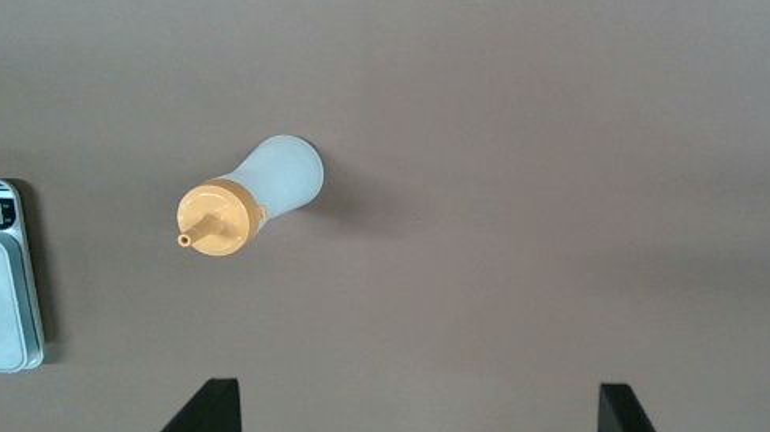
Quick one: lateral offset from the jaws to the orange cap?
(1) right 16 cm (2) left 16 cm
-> 2
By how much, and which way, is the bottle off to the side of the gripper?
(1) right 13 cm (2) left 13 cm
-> 2
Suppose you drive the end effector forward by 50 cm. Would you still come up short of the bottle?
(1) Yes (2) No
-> 2
